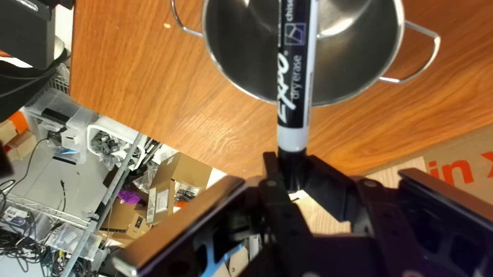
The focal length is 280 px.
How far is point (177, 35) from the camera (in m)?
0.25
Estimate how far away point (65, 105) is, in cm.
145.9
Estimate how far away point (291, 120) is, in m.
0.14
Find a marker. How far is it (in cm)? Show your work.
Position in the image: (295, 77)
Endpoints: (277, 95), (312, 96)
Span in pixels = √((312 - 277)² + (96 - 95)²) = 35 px
Actual span ≈ 1.7 cm
Depth = focal length × actual span / span in pixels = 280 × 1.7 / 35 = 13.6 cm
